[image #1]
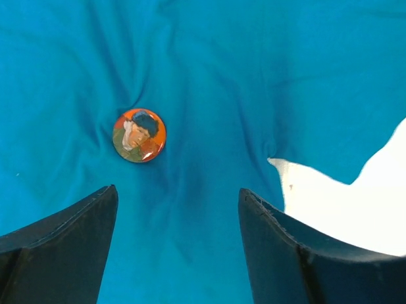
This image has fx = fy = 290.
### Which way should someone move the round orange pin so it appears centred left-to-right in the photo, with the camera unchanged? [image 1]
Right.

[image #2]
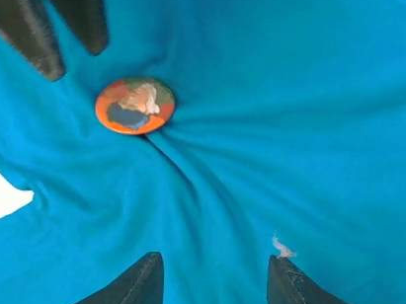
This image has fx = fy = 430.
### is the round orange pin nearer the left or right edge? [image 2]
Left.

